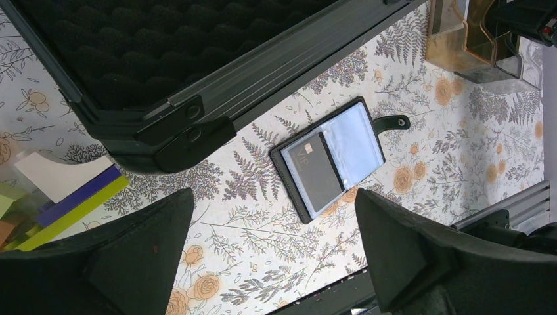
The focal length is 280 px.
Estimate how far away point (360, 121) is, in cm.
37.5
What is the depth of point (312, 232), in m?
0.358
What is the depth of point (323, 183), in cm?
34.8
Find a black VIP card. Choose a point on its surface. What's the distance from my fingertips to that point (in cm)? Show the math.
Where the fingertips would meet: at (275, 196), depth ≈ 14.9 cm
Black VIP card: at (310, 153), depth ≈ 33.7 cm
Ahead = object depth - fingertip depth = 33.7 - 14.9 = 18.8 cm
Right of the fingertips ≈ 3.8 cm
Down from the fingertips ≈ -2.7 cm
Distance = sqrt(ahead^2 + right^2 + down^2) = sqrt(18.8^2 + 3.8^2 + (-2.7)^2) = 19.4 cm
